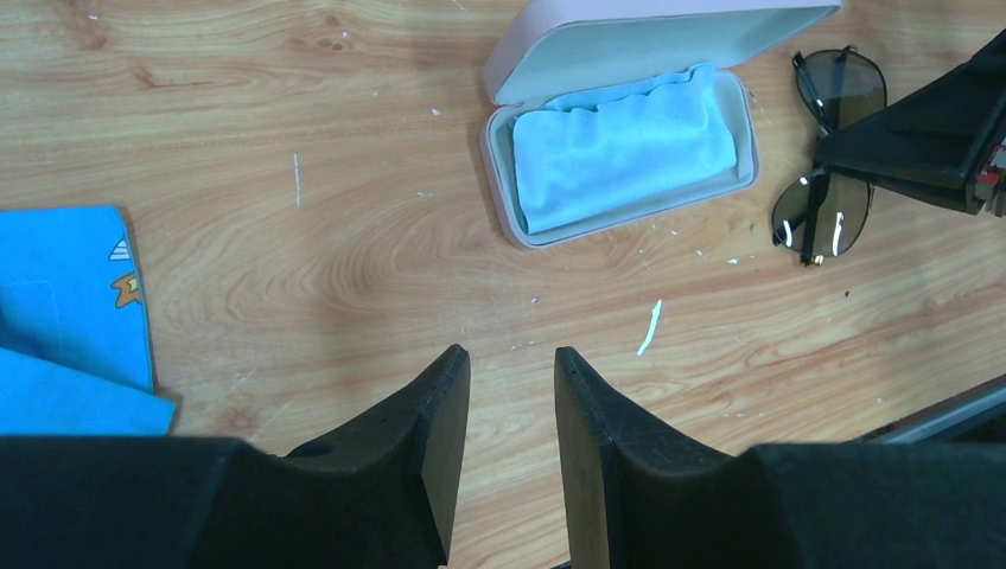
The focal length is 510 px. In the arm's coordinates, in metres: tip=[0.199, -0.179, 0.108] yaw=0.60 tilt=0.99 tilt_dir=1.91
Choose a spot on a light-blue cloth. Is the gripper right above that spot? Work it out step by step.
Light-blue cloth: pixel (619, 142)
Going straight down, the gripper lands at: (434, 339)
Error right in the image ~ 0.089 m
Error up in the image ~ 0.102 m
Image right, in the arm's axes = (cos(yaw), sin(yaw)) = (cos(0.60), sin(0.60)) = (0.825, 0.565)
Image up, in the arm's axes = (-sin(yaw), cos(yaw)) = (-0.565, 0.825)
Move = error right * image right + error up * image up = 0.089 * (0.825, 0.565) + 0.102 * (-0.565, 0.825) = (0.016, 0.134) m
New position = tip + move = (0.199, -0.179) + (0.016, 0.134) = (0.215, -0.045) m
Length of the move = sqrt(0.016**2 + 0.134**2) = 0.135 m
Lined up (within 0.02 m)? 0.135 >= 0.02, so no
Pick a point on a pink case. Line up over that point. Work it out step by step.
Pink case: pixel (560, 52)
Going straight down, the gripper lands at: (434, 339)
Error right in the image ~ 0.037 m
Error up in the image ~ 0.119 m
Image right, in the arm's axes = (cos(yaw), sin(yaw)) = (cos(0.60), sin(0.60)) = (0.825, 0.565)
Image up, in the arm's axes = (-sin(yaw), cos(yaw)) = (-0.565, 0.825)
Move = error right * image right + error up * image up = 0.037 * (0.825, 0.565) + 0.119 * (-0.565, 0.825) = (-0.037, 0.119) m
New position = tip + move = (0.199, -0.179) + (-0.037, 0.119) = (0.162, -0.060) m
Length of the move = sqrt((-0.037)**2 + 0.119**2) = 0.125 m
Already lined up (within 0.02 m)? 0.125 >= 0.02, so no
